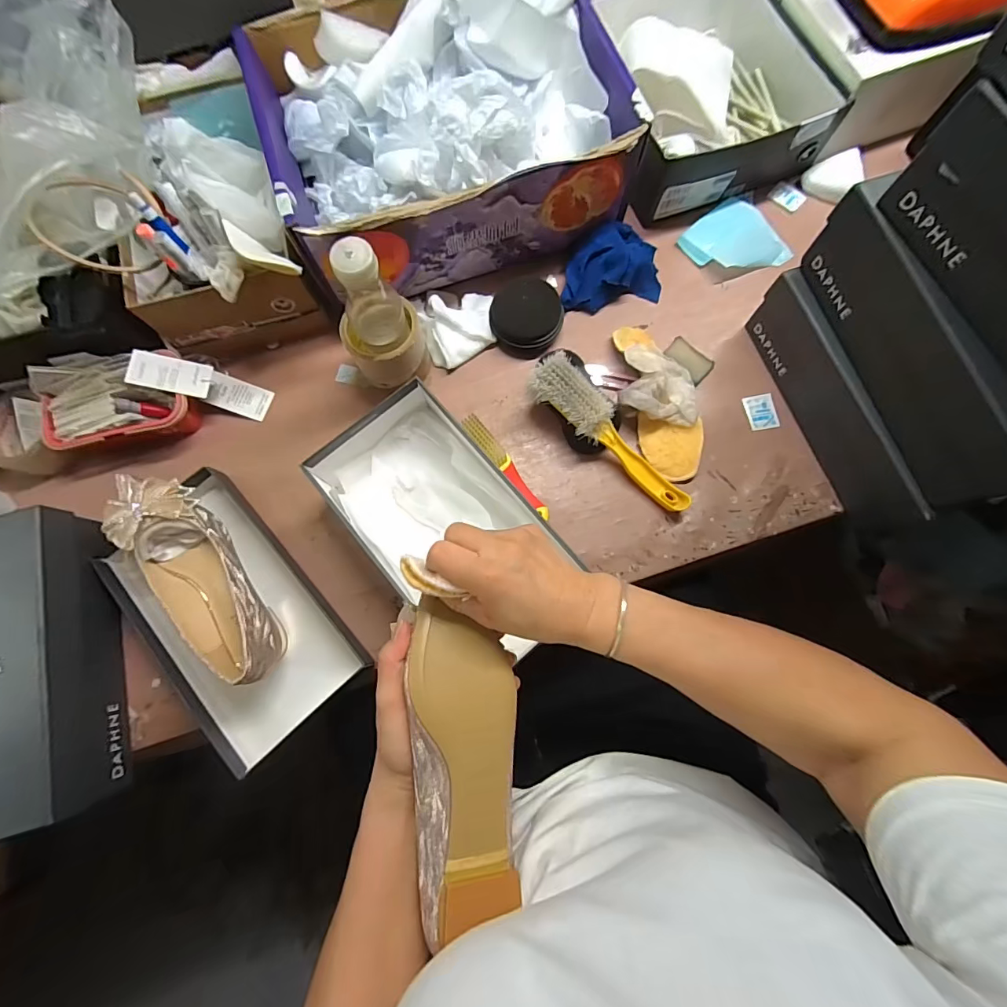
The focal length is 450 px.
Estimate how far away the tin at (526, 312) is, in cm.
56.9
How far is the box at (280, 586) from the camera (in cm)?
48.6
